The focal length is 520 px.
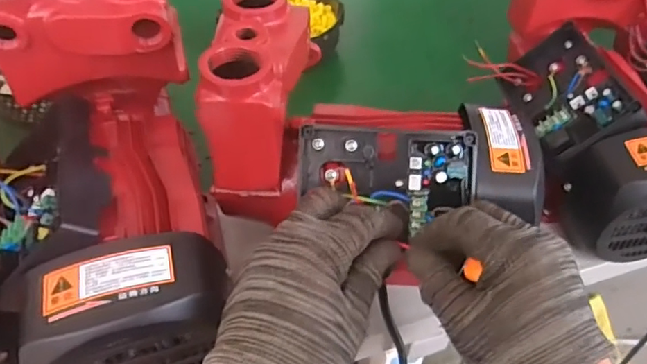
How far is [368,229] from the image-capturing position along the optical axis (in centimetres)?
31.3

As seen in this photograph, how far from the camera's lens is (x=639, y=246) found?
1.363 ft

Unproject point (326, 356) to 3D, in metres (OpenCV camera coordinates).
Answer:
(0.003, 0.091, 0.280)

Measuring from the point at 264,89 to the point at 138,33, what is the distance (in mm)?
118

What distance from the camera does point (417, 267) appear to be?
0.332 meters

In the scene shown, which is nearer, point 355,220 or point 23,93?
point 355,220

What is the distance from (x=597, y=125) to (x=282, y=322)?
29.4 centimetres

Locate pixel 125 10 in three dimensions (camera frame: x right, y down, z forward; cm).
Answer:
(-13.4, -11.8, 36.9)

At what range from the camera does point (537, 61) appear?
47.8cm

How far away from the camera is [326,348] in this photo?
0.280m

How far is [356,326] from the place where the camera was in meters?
0.302

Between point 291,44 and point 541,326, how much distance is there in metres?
0.226

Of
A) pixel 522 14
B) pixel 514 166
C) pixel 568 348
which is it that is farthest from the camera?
pixel 522 14

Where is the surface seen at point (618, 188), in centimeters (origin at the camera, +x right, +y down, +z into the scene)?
(22.4, 0.6, 37.7)

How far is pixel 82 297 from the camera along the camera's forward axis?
0.304 m

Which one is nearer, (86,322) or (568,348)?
(568,348)

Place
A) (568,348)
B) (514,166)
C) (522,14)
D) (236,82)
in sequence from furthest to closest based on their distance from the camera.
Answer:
(522,14) > (514,166) > (236,82) > (568,348)

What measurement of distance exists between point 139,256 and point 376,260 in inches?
5.49

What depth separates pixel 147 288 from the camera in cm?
30.7

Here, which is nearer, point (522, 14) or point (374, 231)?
point (374, 231)

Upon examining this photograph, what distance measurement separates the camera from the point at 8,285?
0.332 metres

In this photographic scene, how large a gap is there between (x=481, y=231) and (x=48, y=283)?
24.3cm

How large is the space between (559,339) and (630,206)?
17.2 cm
